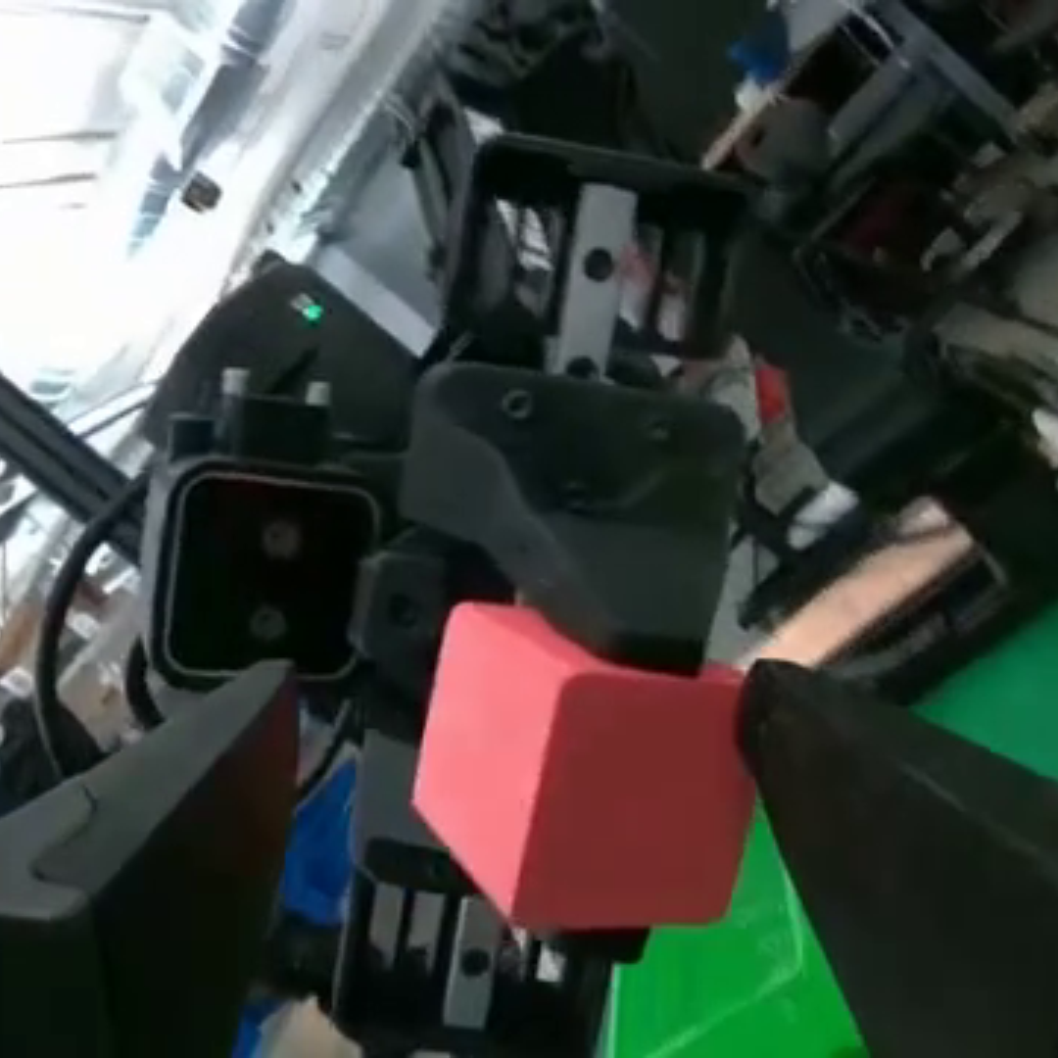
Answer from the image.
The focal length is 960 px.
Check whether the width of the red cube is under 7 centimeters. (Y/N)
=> Y
